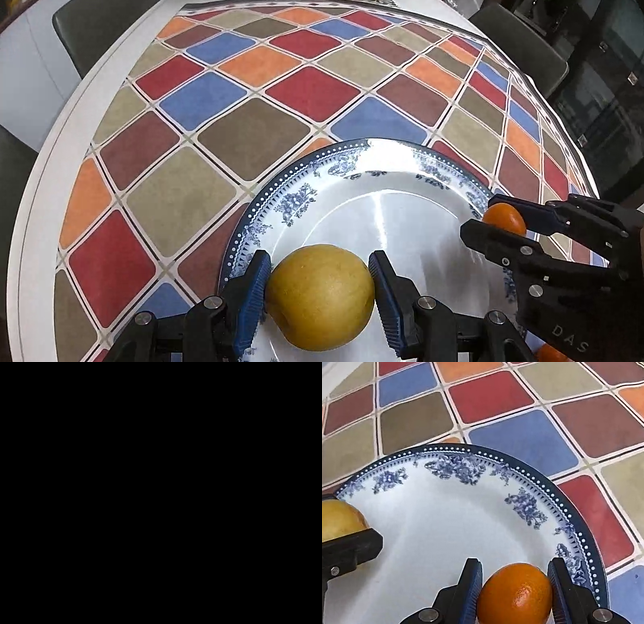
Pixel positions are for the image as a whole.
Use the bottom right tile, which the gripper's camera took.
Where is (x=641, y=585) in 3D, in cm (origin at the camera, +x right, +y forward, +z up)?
(9.5, 13.2, -5.7)

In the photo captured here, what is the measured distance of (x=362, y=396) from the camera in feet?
0.918

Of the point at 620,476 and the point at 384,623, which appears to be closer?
the point at 384,623

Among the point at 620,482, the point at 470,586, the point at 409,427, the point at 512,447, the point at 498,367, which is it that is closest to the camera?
the point at 470,586

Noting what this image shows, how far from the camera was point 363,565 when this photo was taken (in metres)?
0.165

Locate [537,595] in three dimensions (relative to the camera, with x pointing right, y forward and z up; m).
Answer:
(0.021, 0.097, -0.041)

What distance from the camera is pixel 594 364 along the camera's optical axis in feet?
0.818

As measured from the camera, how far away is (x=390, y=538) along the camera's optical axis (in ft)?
0.565

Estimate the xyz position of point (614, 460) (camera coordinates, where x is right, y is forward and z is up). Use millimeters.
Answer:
(99, 181, 25)

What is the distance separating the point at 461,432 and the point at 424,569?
0.382 ft

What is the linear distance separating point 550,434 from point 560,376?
86 mm

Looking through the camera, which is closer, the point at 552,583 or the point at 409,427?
the point at 552,583

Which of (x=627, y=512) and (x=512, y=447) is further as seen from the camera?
(x=512, y=447)

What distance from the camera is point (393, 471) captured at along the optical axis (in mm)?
193

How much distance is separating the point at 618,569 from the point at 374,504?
0.173 m

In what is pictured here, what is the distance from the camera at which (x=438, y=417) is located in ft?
0.765

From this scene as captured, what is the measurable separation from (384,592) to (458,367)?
0.241 meters

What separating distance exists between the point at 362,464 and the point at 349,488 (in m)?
0.037

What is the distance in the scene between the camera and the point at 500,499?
0.169 m

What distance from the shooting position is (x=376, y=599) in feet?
0.498

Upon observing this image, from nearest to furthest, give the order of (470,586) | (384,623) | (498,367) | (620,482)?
(470,586), (384,623), (620,482), (498,367)

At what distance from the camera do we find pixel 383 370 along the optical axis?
30.5 cm

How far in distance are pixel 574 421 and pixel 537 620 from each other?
0.167m
